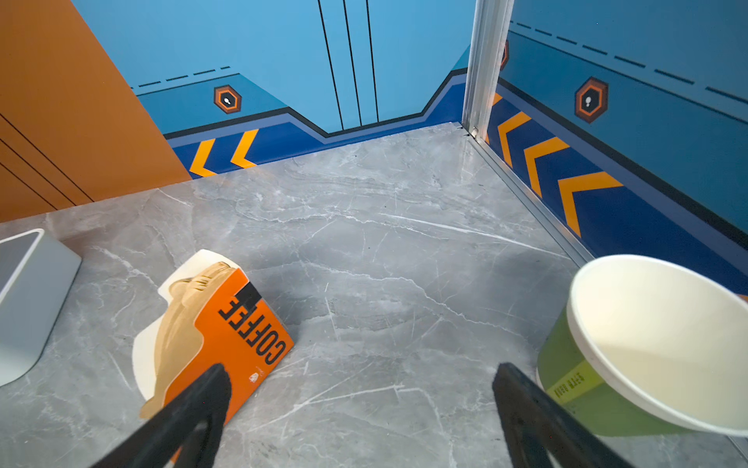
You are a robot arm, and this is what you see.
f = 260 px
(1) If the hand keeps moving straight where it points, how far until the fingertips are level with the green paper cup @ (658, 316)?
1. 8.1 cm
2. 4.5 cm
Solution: 2.
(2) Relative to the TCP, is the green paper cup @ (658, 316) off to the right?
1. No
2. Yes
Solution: 2.
